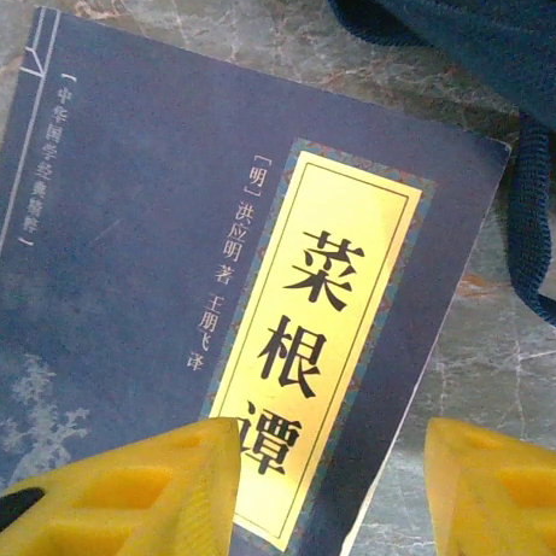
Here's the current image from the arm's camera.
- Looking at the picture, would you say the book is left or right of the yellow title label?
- left
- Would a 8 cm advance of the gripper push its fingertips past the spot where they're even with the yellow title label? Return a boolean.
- true
